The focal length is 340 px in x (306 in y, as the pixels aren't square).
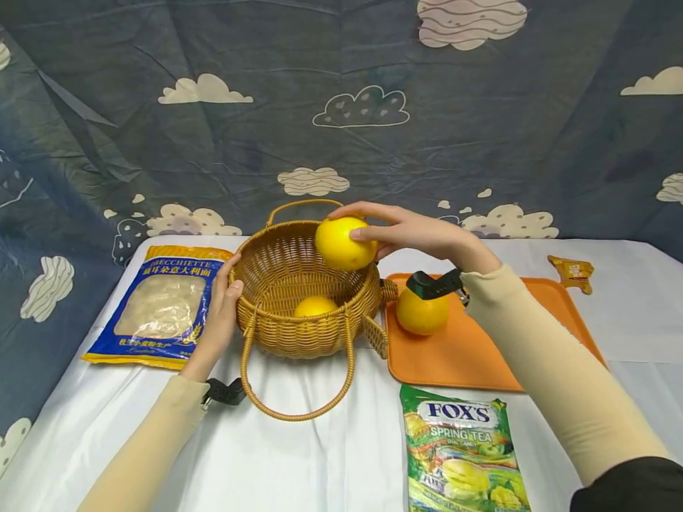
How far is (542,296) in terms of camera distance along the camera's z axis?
591mm

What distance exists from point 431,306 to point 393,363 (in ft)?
0.358

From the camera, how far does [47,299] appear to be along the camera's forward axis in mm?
425

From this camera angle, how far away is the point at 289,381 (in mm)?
497

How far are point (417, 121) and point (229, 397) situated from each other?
49.0cm

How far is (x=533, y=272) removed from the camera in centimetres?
63.4

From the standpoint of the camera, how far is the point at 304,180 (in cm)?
60.4

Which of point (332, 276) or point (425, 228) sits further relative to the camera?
point (332, 276)

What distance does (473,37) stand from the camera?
1.392ft

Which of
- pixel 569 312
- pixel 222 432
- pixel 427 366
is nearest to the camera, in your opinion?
pixel 222 432

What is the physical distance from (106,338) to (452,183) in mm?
622

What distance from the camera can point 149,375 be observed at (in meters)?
0.492

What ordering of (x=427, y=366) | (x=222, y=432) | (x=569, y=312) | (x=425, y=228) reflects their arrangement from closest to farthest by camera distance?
(x=425, y=228), (x=222, y=432), (x=427, y=366), (x=569, y=312)

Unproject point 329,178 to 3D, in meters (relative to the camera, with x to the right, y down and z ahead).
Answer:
(-0.022, -0.151, 0.605)

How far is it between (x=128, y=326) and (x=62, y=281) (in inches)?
4.63

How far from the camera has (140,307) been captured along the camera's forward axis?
533 mm

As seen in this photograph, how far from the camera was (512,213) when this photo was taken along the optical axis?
0.658m

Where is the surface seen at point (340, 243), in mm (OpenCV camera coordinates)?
(-1, -16, 406)

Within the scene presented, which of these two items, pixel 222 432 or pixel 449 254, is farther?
pixel 222 432

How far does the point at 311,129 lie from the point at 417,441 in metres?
0.492

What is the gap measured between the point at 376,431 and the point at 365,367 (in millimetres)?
94

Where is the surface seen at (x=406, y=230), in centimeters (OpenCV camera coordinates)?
(6.9, -3.1, 37.9)
